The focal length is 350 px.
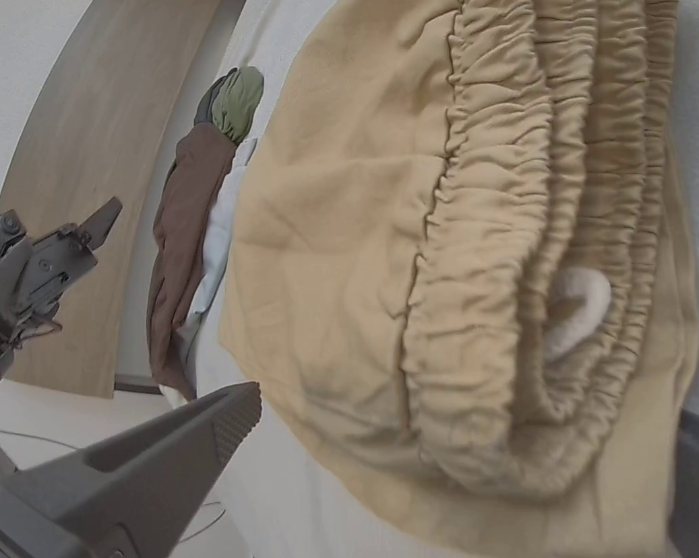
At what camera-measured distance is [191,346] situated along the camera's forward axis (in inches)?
18.89

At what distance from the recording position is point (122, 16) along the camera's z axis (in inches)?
32.04

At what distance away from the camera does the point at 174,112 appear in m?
0.93

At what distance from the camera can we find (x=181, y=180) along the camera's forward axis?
1.694ft

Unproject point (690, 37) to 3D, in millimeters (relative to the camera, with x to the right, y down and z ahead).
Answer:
(89, -61, 50)

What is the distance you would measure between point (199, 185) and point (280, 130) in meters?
0.37

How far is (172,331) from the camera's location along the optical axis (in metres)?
0.44

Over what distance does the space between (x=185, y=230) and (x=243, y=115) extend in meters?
0.17

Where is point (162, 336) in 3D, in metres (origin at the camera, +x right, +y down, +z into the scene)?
(-0.243, 0.080, 0.444)

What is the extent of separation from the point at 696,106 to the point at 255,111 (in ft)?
1.53

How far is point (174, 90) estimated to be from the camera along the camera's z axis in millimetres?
922

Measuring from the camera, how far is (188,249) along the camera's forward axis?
44.4cm

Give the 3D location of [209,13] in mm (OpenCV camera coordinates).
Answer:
(-516, -855, 954)

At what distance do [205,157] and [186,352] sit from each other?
0.907 feet

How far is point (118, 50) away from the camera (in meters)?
0.82

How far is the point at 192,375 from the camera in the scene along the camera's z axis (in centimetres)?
46.8
